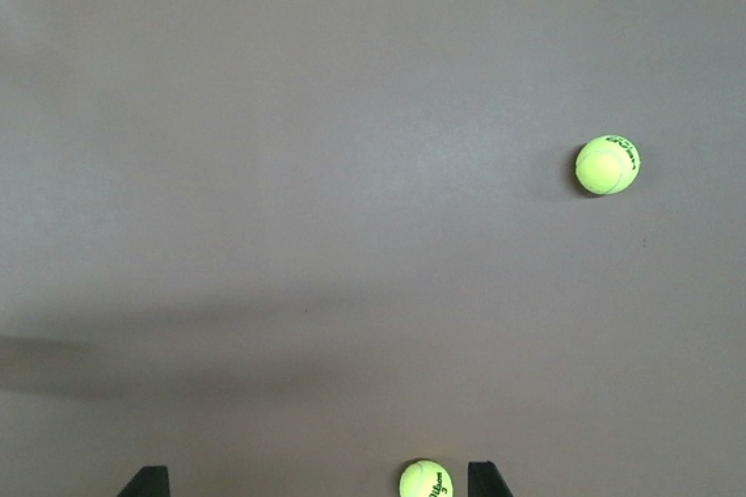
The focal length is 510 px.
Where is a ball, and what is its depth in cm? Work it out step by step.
Position in the image: (607, 163)
Edge pixels: (587, 144), (627, 185)
Apparent size = √((627 − 587)² + (185 − 144)²) = 57 px
Physical size ≈ 6.5 cm
Depth = focal length × physical size / apparent size = 510 × 6.5 / 57 = 58.2 cm
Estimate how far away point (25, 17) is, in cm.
62.3
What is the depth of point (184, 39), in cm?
61.8
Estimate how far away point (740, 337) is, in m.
0.640
